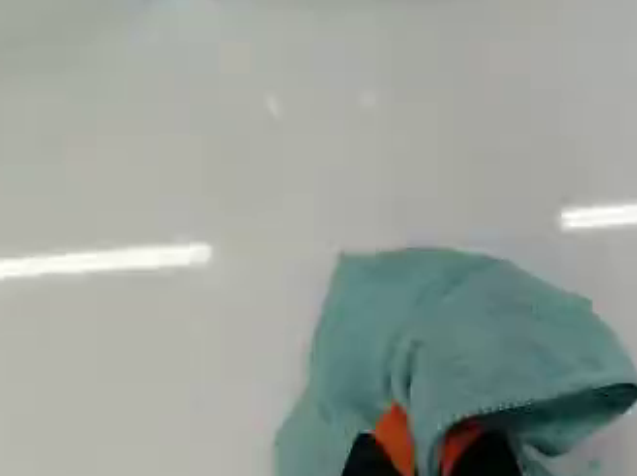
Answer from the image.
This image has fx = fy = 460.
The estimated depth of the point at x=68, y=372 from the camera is 32.7 centimetres.
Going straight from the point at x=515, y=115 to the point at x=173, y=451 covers 31.3 centimetres.
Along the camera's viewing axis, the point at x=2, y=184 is 40.4 centimetres out.
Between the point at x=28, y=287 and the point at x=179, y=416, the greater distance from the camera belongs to the point at x=28, y=287.
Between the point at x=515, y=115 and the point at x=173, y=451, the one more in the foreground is the point at x=173, y=451.
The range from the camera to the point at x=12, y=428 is 31.3 centimetres.
